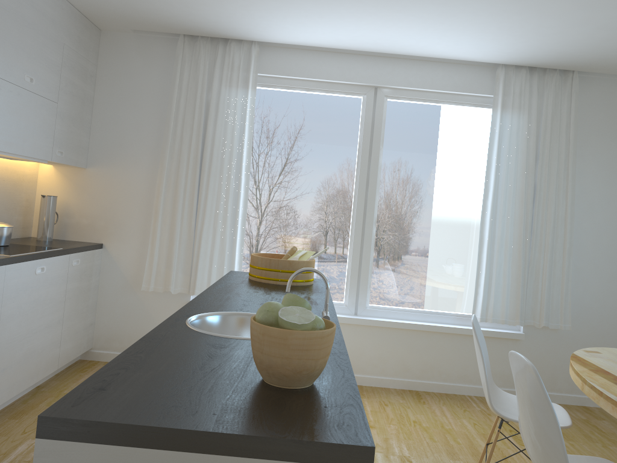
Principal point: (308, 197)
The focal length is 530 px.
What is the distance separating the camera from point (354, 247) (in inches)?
175

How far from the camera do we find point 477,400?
13.9ft

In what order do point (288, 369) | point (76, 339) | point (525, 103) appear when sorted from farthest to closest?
point (525, 103), point (76, 339), point (288, 369)

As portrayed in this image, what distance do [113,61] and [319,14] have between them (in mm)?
1861

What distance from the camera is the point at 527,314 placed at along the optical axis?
14.0 ft

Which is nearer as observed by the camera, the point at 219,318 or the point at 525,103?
the point at 219,318

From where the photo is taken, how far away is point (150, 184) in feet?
14.4

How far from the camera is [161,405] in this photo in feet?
3.43

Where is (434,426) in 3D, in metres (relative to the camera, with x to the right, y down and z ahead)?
(0.85, 1.54, 3.60)

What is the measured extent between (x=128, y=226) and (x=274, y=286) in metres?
2.04

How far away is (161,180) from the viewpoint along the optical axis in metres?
4.31

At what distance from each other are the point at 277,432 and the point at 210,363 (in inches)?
16.7

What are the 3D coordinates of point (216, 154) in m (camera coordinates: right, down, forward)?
(-0.75, -0.35, 4.30)

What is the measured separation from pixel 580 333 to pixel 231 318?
3.51 meters

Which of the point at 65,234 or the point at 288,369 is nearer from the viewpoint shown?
the point at 288,369

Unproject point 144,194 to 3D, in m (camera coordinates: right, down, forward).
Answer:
(-1.34, -0.03, 4.38)

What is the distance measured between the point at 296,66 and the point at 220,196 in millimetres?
1245

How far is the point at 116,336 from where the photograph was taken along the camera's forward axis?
14.3 ft

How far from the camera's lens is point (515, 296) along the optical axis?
4.24 metres

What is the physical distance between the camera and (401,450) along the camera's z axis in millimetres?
3168

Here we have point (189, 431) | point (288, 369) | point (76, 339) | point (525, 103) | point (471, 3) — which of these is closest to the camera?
point (189, 431)

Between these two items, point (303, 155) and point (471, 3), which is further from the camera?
point (303, 155)

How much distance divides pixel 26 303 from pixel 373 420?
7.68ft
